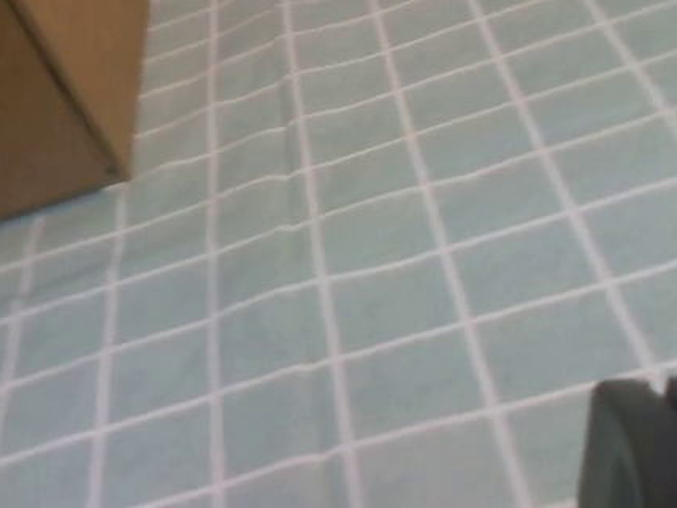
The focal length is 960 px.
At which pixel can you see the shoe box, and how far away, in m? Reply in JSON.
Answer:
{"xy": [32, 16], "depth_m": 0.415}

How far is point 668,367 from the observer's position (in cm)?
28.5

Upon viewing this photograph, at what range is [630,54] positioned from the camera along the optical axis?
40.2 cm

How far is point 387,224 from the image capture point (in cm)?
37.5

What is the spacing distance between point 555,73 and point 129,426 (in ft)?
0.742

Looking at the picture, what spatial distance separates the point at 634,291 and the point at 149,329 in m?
0.183

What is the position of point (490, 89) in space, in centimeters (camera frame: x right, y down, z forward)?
(6.5, -7.1, 41.8)

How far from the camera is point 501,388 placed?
29.9 cm

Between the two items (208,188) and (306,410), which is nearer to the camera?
(306,410)

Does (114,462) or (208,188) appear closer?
(114,462)

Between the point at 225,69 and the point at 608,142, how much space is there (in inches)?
8.89

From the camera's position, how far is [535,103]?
15.73 inches

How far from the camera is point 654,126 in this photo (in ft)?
1.196

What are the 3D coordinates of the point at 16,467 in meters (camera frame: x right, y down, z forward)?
(-0.119, 0.079, 0.350)

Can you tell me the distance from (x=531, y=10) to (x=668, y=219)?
16.1 cm

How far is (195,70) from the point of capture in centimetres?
52.4

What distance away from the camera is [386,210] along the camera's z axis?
1.252ft
